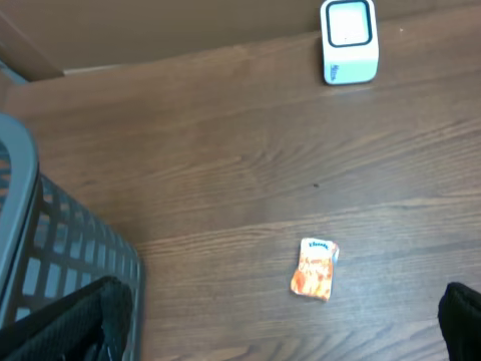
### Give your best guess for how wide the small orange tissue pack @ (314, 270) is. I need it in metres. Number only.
0.047

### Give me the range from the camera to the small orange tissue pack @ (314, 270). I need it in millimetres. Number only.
424

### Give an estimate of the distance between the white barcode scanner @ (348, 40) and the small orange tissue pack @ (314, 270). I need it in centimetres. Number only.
36.8

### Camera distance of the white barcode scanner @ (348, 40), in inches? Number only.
20.9

